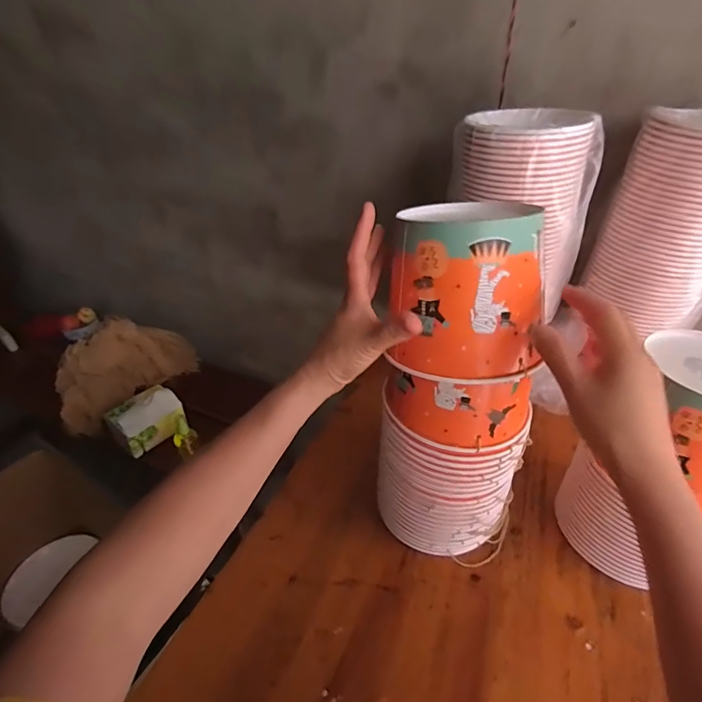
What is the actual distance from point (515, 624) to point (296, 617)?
24.0 cm

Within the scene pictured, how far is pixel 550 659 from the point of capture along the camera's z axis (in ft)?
1.421

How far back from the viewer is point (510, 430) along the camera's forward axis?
425 millimetres

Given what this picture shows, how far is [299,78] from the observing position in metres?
0.828

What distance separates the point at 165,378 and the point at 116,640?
88.2cm

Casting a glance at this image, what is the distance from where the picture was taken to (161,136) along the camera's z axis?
5.114 ft

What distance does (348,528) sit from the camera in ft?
1.861

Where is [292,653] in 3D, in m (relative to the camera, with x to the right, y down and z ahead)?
(-0.062, 0.323, 0.454)

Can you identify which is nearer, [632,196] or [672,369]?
[672,369]

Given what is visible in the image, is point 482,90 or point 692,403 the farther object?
point 482,90

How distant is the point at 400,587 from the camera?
49.9 centimetres

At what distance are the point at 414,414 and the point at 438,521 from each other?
145mm

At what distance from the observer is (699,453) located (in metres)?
0.390

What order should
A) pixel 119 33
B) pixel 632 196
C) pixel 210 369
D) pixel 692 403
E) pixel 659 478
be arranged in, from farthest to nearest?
pixel 119 33
pixel 210 369
pixel 632 196
pixel 692 403
pixel 659 478

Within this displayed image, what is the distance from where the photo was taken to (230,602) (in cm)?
49.1

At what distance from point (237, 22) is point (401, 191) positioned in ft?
1.427

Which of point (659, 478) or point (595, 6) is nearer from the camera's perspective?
point (659, 478)

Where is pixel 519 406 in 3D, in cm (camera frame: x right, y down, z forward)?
(16.7, 5.5, 42.3)

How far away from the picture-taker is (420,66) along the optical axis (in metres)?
0.731

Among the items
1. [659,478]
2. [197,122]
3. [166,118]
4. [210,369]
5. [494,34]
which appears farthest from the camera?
[166,118]

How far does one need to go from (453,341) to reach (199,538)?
0.255 meters

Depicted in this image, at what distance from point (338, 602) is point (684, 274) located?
0.626 meters

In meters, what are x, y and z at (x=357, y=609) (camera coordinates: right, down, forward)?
(0.008, 0.295, 0.485)
